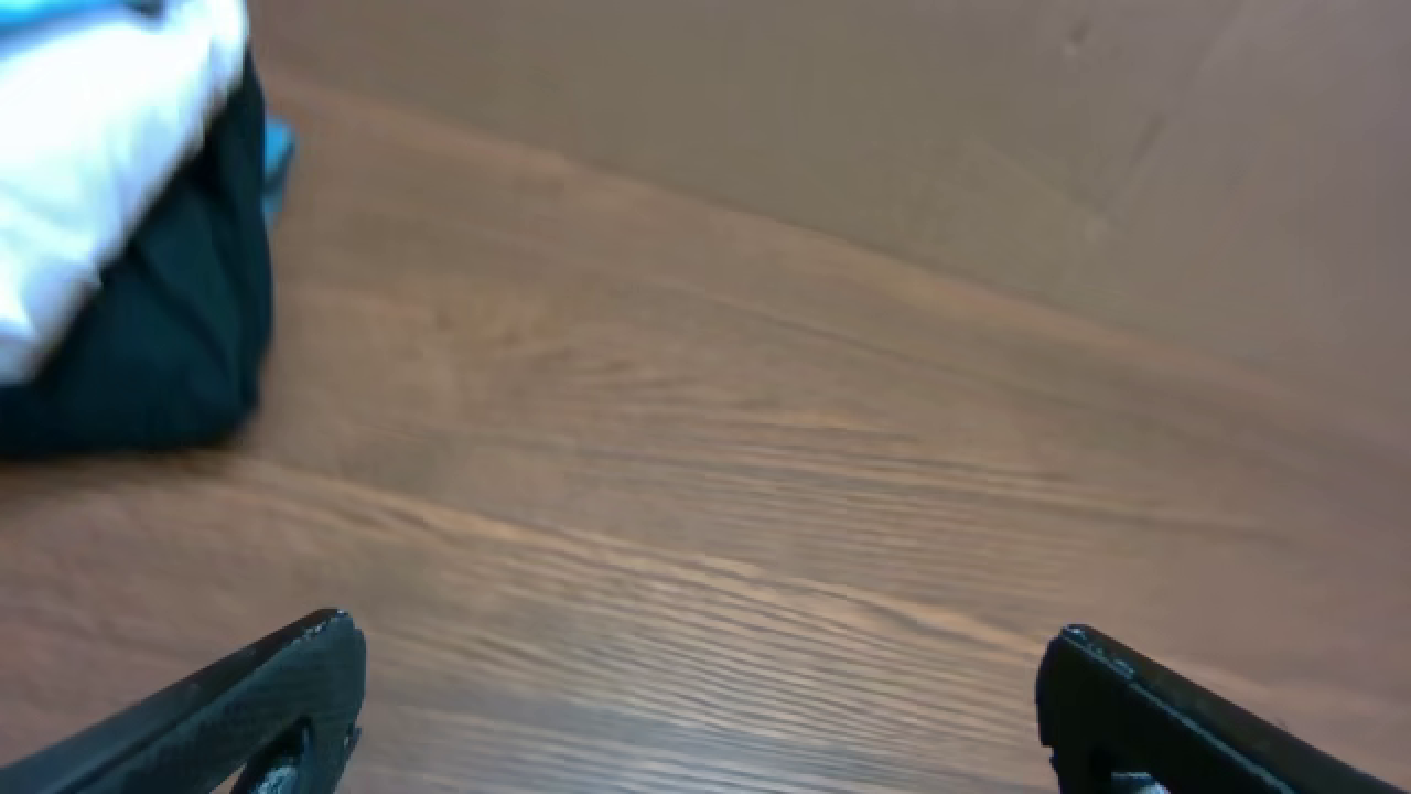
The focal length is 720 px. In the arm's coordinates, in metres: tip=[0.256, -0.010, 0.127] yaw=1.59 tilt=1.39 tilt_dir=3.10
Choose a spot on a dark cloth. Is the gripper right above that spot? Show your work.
Dark cloth: pixel (144, 384)
Spot straight below the gripper: below the image
Error right in the image ≈ -0.153 m
Error up in the image ≈ 0.124 m
Image right, in the arm's axes = (cos(yaw), sin(yaw)) = (cos(1.59), sin(1.59)) = (-0.019, 1.000)
Image up, in the arm's axes = (-sin(yaw), cos(yaw)) = (-1.000, -0.019)
Move = error right × image right + error up × image up = -0.153 × (-0.019, 1.000) + 0.124 × (-1.000, -0.019) = (-0.121, -0.155) m
Target = tip + move = (0.256, -0.010) + (-0.121, -0.155) = (0.135, -0.165) m
Length of the move = √((-0.121)² + (-0.155)²) = 0.197 m
Lined up (within 0.02 m)? 0.197 ≥ 0.02, so no
